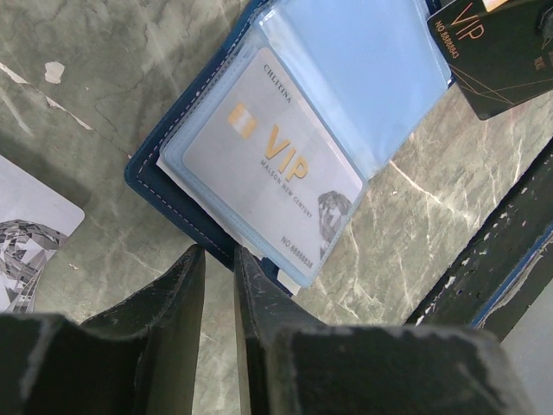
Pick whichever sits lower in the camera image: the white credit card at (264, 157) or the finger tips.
The finger tips are lower in the camera image.
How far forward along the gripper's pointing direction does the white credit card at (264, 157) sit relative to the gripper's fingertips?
2.8 centimeters or so.
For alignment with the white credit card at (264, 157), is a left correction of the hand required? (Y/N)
N
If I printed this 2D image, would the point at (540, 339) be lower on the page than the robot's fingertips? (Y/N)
Y.
